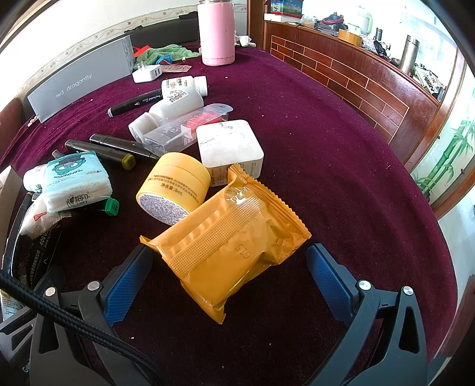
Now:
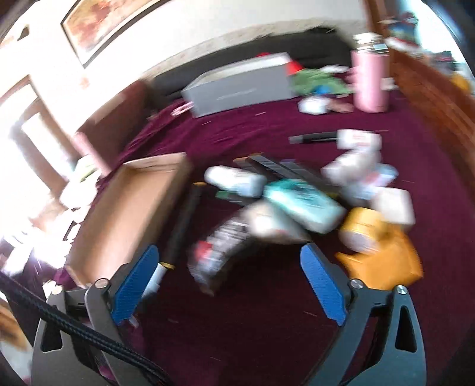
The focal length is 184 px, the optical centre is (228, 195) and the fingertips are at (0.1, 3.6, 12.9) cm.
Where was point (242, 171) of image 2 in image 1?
[46, 163]
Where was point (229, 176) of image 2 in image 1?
[33, 174]
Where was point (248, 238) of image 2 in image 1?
[18, 238]
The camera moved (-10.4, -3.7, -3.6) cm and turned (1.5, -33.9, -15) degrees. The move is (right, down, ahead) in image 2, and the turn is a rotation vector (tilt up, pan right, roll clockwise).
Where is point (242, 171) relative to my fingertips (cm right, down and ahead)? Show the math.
Same point in image 1: (46, 163)
Lens distortion: too large to triangulate
Estimated depth ≈ 25.2 cm
Right of the camera ≈ 2.1 cm
Down from the camera ≈ -3.3 cm
From the fingertips = (right, down, depth) - fingertips = (2.1, -3.3, 25.2) - (0.1, 3.6, 12.9) = (2.0, -6.9, 12.3) cm
If I closed now, would that point be between the fingertips? no
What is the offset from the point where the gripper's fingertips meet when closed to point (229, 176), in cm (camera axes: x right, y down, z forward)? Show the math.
Same point in image 1: (33, 174)
Lens distortion: too large to triangulate
Estimated depth ≈ 24.6 cm
Right of the camera = (x - centre x) × depth / focal length = (229 - 228) × 24.6 / 184 = 0.1 cm
Down from the camera = (y - centre y) × depth / focal length = (176 - 195) × 24.6 / 184 = -2.5 cm
From the fingertips = (right, down, depth) - fingertips = (0.1, -2.5, 24.6) - (0.1, 3.6, 12.9) = (0.0, -6.1, 11.7) cm
If I closed now, would that point be between the fingertips? no
